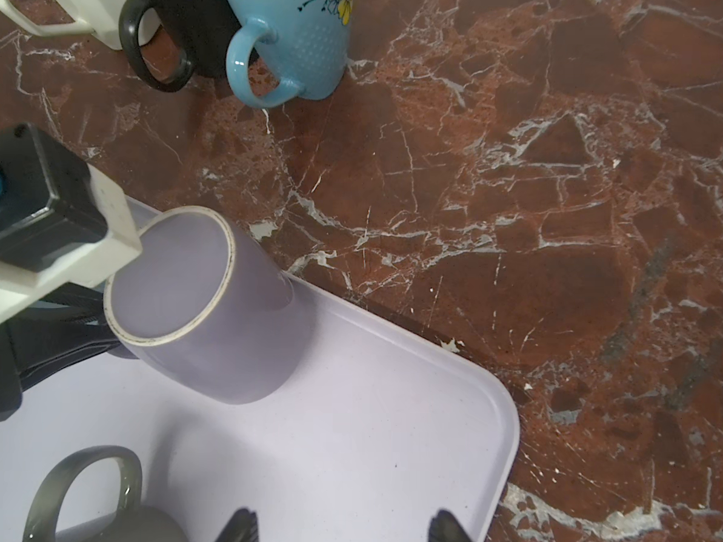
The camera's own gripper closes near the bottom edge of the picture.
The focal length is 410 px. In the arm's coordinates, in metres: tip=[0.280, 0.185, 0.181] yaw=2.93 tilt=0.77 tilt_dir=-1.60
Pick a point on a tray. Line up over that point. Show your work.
Tray: pixel (382, 439)
Going straight down, the gripper lands at: (379, 464)
Error right in the picture ≈ 0.002 m
Error up in the picture ≈ 0.014 m
Picture right, in the arm's axes = (cos(yaw), sin(yaw)) = (cos(2.93), sin(2.93)) = (-0.978, 0.210)
Picture up, in the arm's axes = (-sin(yaw), cos(yaw)) = (-0.210, -0.978)
Move = error right * picture right + error up * picture up = 0.002 * (-0.978, 0.210) + 0.014 * (-0.210, -0.978) = (-0.005, -0.013) m
New position = tip + move = (0.280, 0.185) + (-0.005, -0.013) = (0.275, 0.172) m
Length of the move = sqrt((-0.005)^2 + (-0.013)^2) = 0.014 m
Lined up before moving (within 0.02 m)? 0.014 < 0.02, so yes
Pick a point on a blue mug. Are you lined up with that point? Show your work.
Blue mug: pixel (273, 8)
Going straight down, the gripper lands at: (379, 464)
Error right in the picture ≈ -0.047 m
Error up in the picture ≈ 0.243 m
Picture right, in the arm's axes = (cos(yaw), sin(yaw)) = (cos(2.93), sin(2.93)) = (-0.978, 0.210)
Picture up, in the arm's axes = (-sin(yaw), cos(yaw)) = (-0.210, -0.978)
Move = error right * picture right + error up * picture up = -0.047 * (-0.978, 0.210) + 0.243 * (-0.210, -0.978) = (-0.005, -0.248) m
New position = tip + move = (0.280, 0.185) + (-0.005, -0.248) = (0.275, -0.063) m
Length of the move = sqrt((-0.005)^2 + (-0.248)^2) = 0.248 m
Lined up (within 0.02 m)? 0.248 >= 0.02, so no
